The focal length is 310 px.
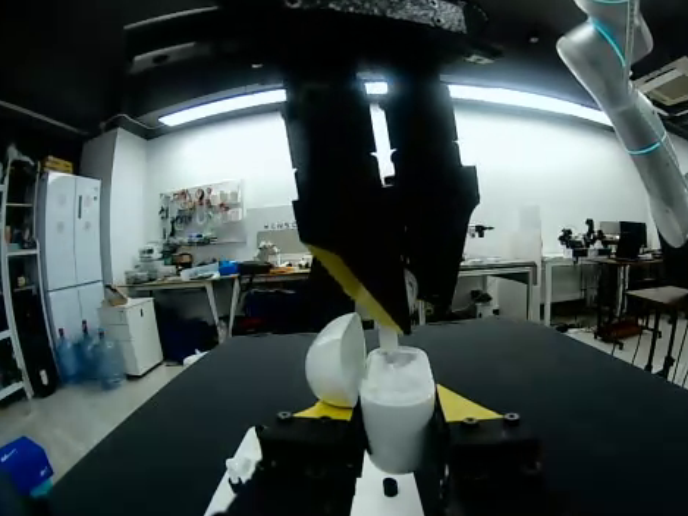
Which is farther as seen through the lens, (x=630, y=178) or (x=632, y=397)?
(x=630, y=178)

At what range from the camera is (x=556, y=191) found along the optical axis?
113.38 inches

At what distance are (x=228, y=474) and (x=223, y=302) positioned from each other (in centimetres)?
304.0

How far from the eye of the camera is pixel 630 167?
9.059 feet

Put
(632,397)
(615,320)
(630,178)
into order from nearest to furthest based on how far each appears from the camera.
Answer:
(632,397) → (615,320) → (630,178)

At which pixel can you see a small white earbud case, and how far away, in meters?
[398,409], 0.084 meters

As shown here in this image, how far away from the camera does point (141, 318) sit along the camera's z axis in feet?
7.350

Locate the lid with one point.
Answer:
(335,358)

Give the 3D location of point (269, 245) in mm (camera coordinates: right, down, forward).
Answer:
(-760, -128, 3075)

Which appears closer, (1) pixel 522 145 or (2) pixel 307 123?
(2) pixel 307 123

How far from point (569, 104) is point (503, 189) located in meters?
1.338

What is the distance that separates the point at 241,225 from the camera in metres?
3.189

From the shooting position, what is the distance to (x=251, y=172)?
10.457 ft

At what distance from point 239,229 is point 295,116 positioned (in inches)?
130.49

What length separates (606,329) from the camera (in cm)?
196.8

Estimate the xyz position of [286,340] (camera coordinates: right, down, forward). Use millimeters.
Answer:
(-123, 169, 623)

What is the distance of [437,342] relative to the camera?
1.732 feet

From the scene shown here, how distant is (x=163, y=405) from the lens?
336 mm

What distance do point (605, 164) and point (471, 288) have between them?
99.75 inches
